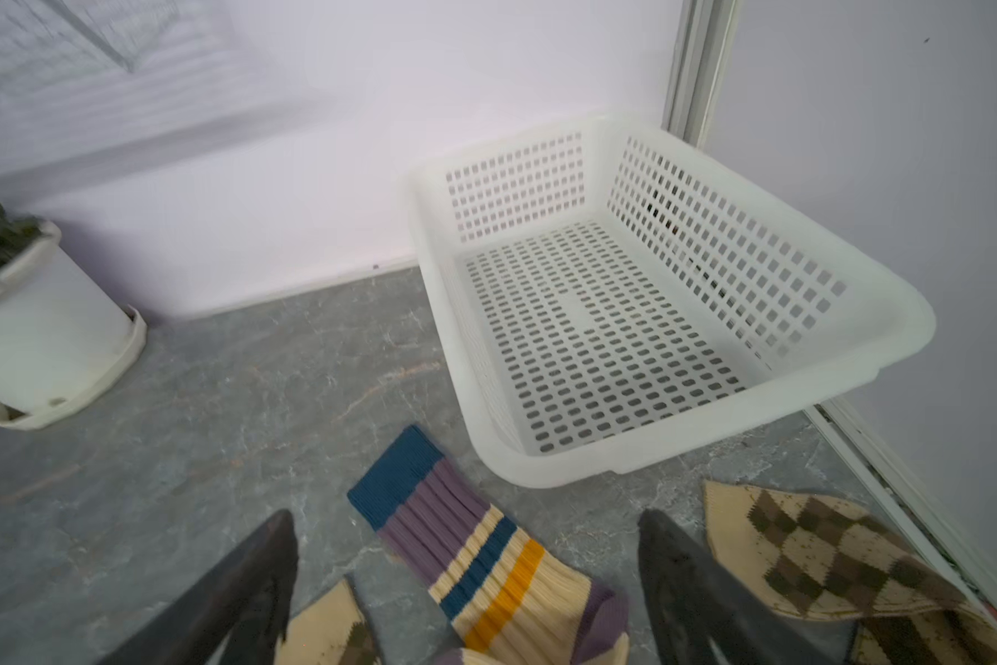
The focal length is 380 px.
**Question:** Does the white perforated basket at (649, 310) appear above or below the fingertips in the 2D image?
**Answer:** above

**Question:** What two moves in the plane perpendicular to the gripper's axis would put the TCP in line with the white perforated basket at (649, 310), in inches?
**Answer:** 7.1 inches right; 2.7 inches down

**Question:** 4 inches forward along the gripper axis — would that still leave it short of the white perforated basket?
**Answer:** yes

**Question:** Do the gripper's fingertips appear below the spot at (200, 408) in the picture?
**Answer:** yes

